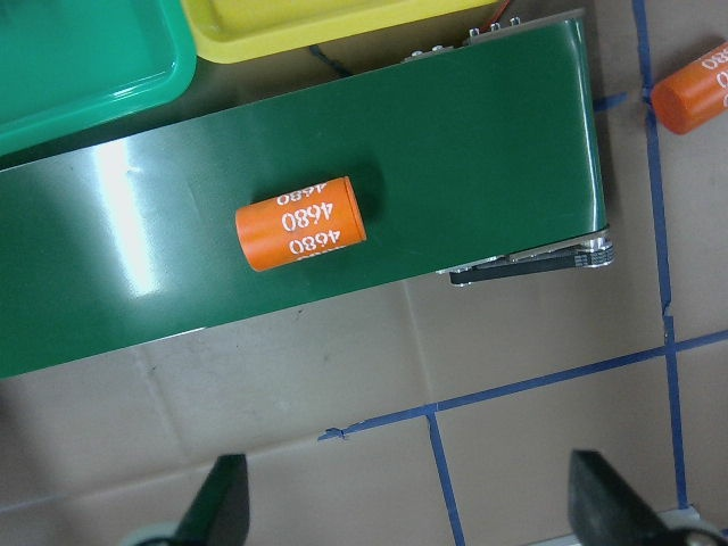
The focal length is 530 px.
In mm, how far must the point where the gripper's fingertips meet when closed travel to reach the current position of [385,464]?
393

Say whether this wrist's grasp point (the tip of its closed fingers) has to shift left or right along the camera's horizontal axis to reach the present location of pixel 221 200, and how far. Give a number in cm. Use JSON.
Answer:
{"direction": "left", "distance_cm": 11.8}

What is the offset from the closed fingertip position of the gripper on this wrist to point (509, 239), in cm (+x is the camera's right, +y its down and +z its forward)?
(9.2, -8.2, 23.2)

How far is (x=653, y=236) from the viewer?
1.556ft

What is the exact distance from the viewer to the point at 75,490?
520 mm

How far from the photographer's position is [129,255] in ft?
1.25

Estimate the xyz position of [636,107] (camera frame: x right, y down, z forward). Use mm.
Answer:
(224, -137, 443)

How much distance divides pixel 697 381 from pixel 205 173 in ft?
1.64

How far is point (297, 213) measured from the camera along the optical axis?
346 millimetres

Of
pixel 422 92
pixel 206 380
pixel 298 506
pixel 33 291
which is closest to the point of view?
pixel 422 92

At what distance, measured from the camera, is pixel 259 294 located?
39.6 centimetres

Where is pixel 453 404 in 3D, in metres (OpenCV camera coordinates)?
(0.080, 0.132, 0.512)

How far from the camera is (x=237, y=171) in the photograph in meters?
0.37

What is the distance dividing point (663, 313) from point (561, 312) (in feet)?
0.33

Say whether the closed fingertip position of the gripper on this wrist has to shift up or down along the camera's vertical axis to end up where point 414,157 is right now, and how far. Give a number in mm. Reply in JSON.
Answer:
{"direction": "up", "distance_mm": 139}

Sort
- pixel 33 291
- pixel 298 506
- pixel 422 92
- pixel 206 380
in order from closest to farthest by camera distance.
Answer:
pixel 422 92, pixel 33 291, pixel 206 380, pixel 298 506

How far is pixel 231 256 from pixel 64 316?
0.13 m

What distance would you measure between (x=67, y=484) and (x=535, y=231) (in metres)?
0.50

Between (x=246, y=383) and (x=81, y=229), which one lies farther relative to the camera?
(x=246, y=383)

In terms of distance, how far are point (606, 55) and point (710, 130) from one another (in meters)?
0.12

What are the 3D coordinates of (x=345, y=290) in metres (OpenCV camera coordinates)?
(-0.019, 0.016, 0.398)

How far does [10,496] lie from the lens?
518mm

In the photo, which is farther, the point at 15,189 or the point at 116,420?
the point at 116,420

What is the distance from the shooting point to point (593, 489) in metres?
0.13

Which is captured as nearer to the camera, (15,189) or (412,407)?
(15,189)

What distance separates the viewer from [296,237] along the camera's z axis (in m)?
0.35

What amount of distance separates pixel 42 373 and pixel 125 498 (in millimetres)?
152
